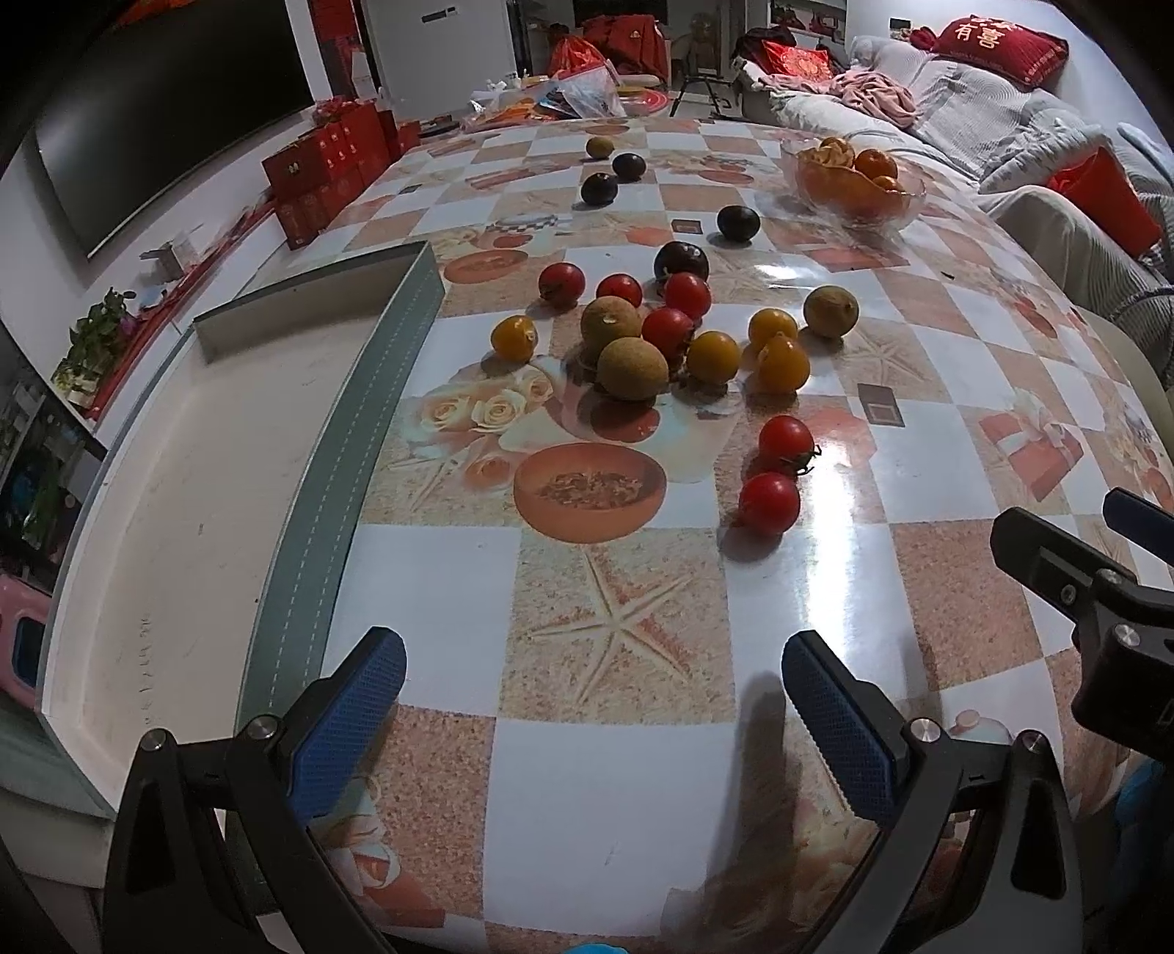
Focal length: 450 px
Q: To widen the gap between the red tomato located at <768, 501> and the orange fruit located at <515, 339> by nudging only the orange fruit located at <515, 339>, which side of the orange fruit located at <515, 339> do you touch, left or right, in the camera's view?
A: right
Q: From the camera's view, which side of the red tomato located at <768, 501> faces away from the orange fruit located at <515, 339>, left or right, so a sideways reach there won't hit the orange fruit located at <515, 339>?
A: right
